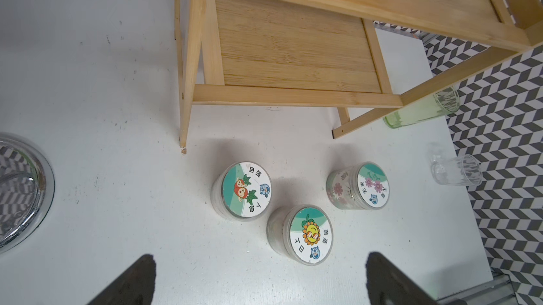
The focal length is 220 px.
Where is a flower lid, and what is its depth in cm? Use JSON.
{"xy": [245, 188], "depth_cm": 31.9}
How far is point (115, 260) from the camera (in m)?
0.31
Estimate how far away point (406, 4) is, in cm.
17.3
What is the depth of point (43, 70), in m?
0.34
